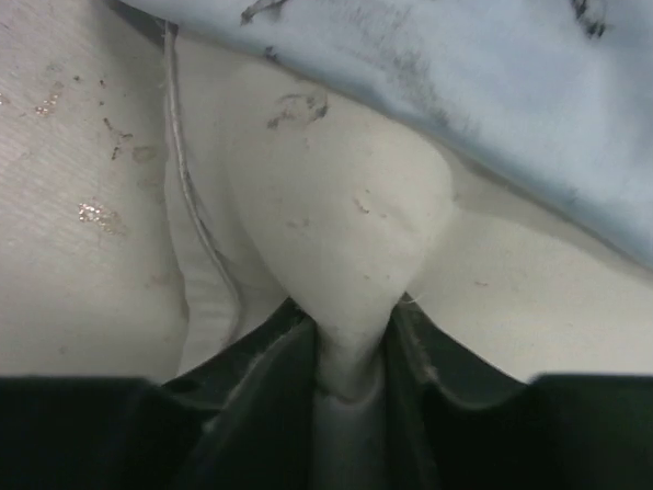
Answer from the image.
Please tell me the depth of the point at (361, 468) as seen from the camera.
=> 121 millimeters
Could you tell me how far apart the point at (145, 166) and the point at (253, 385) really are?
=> 163 millimeters
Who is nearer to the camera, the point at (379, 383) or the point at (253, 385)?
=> The point at (253, 385)
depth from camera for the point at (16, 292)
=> 187 millimeters
